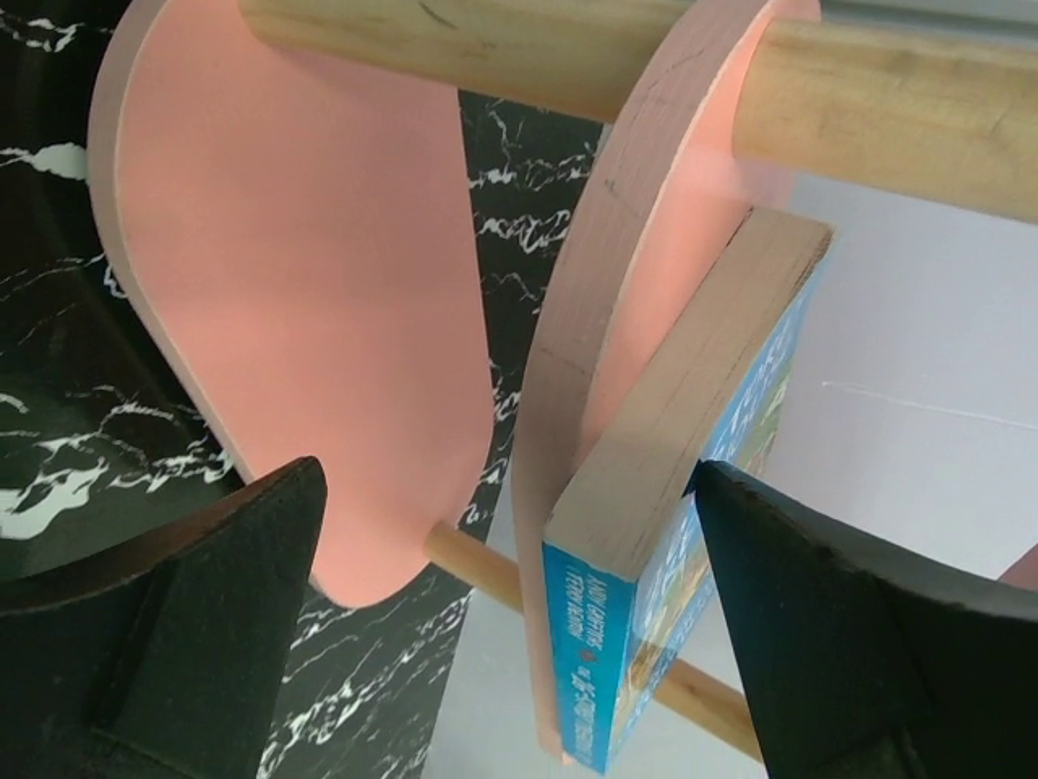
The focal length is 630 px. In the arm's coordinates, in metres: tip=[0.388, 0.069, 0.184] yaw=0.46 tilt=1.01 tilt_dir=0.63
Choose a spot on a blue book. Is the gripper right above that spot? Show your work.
Blue book: pixel (628, 580)
Spot straight below the gripper: (130, 287)
Gap right in the picture ≈ -0.014 m, ignoring height (the point only appears right of the landing spot because of the viewpoint)
Gap up in the picture ≈ 0.006 m, ignoring height (the point only appears below the landing spot because of the viewpoint)
Picture right, in the arm's axes = (cos(yaw), sin(yaw)) = (cos(0.46), sin(0.46)) = (0.896, 0.444)
Picture up, in the arm's axes = (-sin(yaw), cos(yaw)) = (-0.444, 0.896)
Move = gap right × picture right + gap up × picture up = -0.014 × (0.896, 0.444) + 0.006 × (-0.444, 0.896) = (-0.015, -0.001) m
Target = tip + move = (0.388, 0.069) + (-0.015, -0.001) = (0.373, 0.068) m
Distance to move = √((-0.015)² + (-0.001)²) = 0.015 m
Lined up (within 0.02 m)? 0.015 < 0.02, so yes
